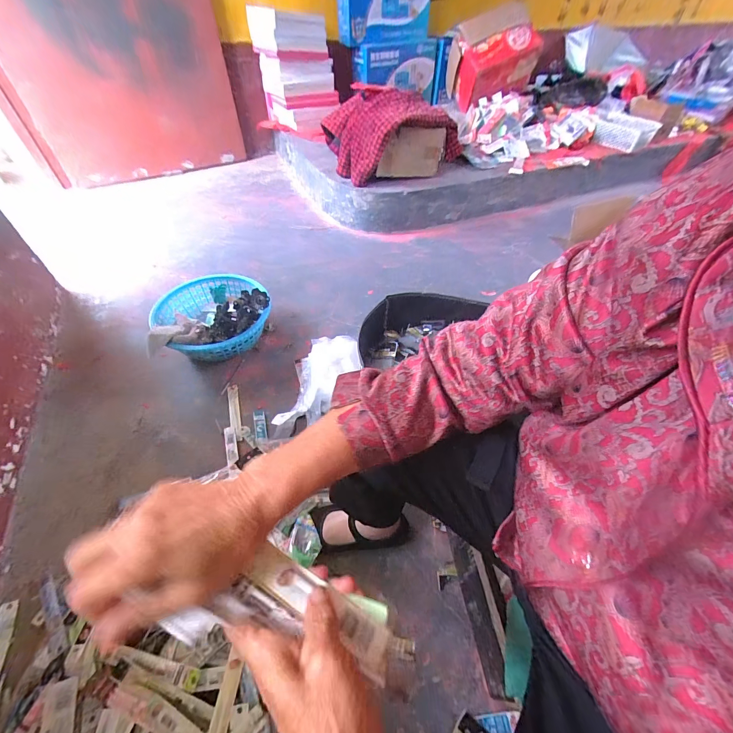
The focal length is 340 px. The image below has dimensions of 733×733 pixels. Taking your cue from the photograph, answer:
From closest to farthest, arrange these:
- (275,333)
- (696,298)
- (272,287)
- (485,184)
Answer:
(696,298), (275,333), (272,287), (485,184)

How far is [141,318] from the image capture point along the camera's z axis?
113.7cm

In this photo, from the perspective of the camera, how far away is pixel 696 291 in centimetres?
14.6

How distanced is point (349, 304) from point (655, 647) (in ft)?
3.676

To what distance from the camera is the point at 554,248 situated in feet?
4.904

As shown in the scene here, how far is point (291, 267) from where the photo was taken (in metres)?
1.306

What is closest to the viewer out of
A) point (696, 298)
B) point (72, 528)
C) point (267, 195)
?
point (696, 298)

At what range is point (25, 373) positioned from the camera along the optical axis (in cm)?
87.7

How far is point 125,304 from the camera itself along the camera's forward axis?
116.3cm

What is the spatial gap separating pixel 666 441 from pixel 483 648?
50.8cm

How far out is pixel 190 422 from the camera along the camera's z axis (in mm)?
875

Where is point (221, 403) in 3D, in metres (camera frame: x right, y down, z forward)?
(-0.384, 0.097, 0.891)

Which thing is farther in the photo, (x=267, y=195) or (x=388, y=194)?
(x=267, y=195)

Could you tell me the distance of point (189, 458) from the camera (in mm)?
802

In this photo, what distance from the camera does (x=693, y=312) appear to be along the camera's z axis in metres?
0.146

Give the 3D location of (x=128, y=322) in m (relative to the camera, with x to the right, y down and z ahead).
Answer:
(-0.797, -0.148, 1.125)

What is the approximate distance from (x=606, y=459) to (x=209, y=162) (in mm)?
2379

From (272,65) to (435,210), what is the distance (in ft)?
3.717

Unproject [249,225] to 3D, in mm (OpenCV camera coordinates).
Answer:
(-543, -651, 1556)

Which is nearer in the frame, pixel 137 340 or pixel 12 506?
pixel 12 506

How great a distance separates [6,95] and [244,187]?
3.030ft

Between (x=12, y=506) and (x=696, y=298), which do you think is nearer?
(x=696, y=298)

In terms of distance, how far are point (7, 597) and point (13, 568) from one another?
0.056 meters
